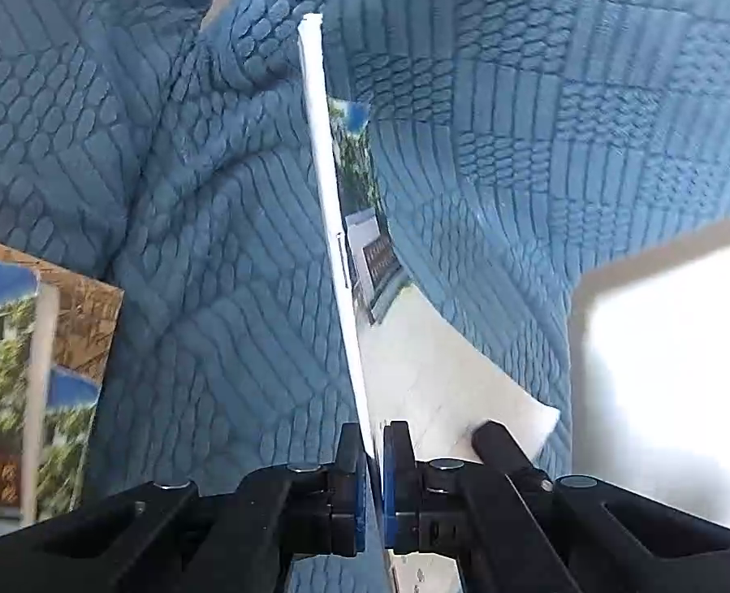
Input: Of the surface at (532, 280) and the surface at (454, 510), which one is farther from the camera?
[A] the surface at (454, 510) [B] the surface at (532, 280)
Output: [B]
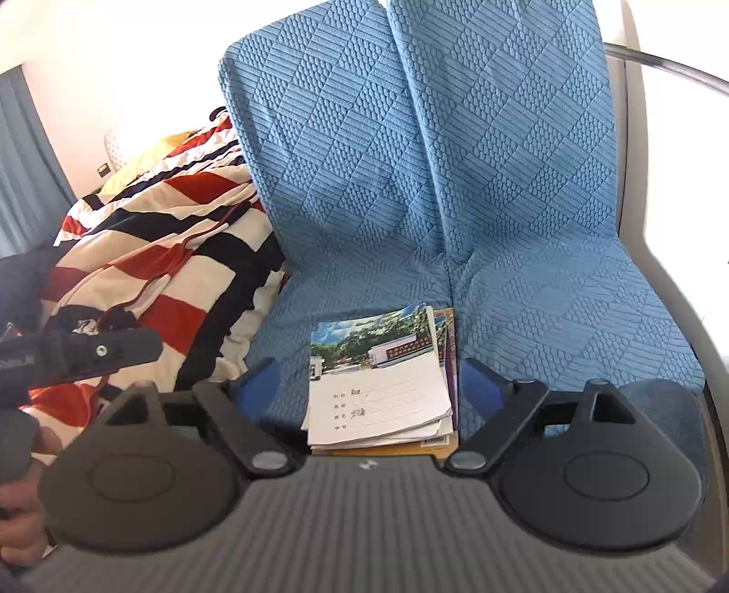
Input: Of the surface at (306, 301) and the surface at (641, 375), which one is farther from the camera?
[A] the surface at (306, 301) [B] the surface at (641, 375)
Output: [A]
